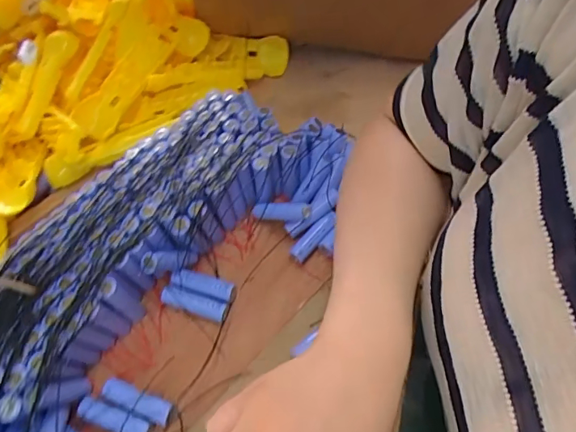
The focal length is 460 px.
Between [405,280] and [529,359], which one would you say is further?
[405,280]

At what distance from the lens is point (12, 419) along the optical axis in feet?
1.145

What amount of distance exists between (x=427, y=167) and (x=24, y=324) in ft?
1.178

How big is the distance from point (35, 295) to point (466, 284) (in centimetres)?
33.8

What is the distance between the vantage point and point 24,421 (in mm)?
351

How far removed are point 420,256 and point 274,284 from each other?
0.512 feet

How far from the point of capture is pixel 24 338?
0.378 m

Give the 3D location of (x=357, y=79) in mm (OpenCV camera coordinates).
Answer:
(99, -193, 655)

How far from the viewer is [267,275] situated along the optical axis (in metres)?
0.461

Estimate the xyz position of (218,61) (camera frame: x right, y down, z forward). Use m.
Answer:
(-0.095, -0.213, 0.634)

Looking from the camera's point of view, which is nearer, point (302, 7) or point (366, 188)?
point (366, 188)

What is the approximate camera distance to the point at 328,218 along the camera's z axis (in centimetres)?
48.6

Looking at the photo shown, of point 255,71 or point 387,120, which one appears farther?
point 255,71

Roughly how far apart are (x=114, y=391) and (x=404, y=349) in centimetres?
25.9

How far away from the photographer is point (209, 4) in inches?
27.96

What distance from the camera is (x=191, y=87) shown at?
58.0 cm

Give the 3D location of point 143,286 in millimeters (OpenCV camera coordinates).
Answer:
(-143, 70, 458)

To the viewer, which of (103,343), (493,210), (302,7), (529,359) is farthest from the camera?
(302,7)

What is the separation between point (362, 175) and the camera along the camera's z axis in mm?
405

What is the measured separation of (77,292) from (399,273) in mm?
272

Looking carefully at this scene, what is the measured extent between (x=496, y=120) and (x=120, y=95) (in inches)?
16.80

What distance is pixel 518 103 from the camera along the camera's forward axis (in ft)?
0.882

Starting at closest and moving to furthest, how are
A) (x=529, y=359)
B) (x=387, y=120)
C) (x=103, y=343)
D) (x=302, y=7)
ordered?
(x=529, y=359) < (x=387, y=120) < (x=103, y=343) < (x=302, y=7)
